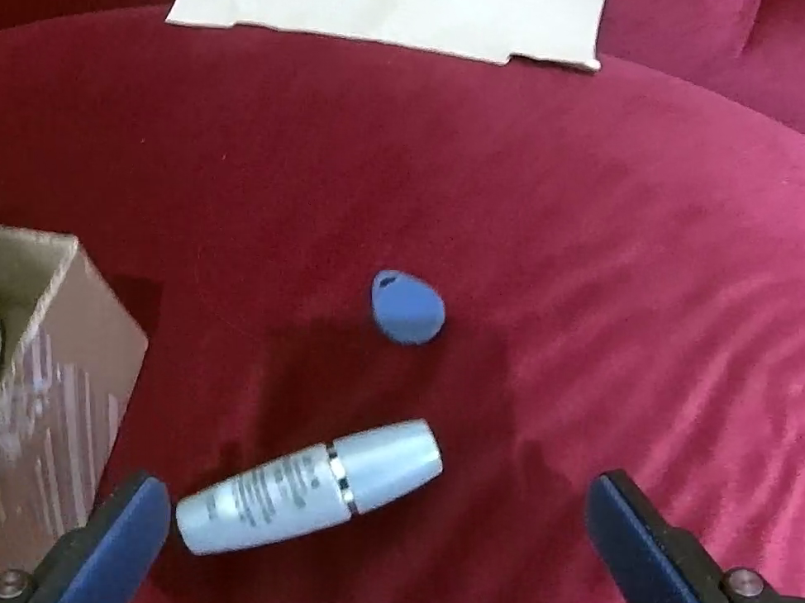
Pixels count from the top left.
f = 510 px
If this photo were printed as a transparency, would the box at (85, 350) appear on the left or right when viewed face-up?
Left.
In OpenGL-style texture coordinates with v = 0 at the bottom of the image, which has the greater v, the blue teardrop tag at (407, 309) or the light-blue bottle at (308, 486)?
The blue teardrop tag.
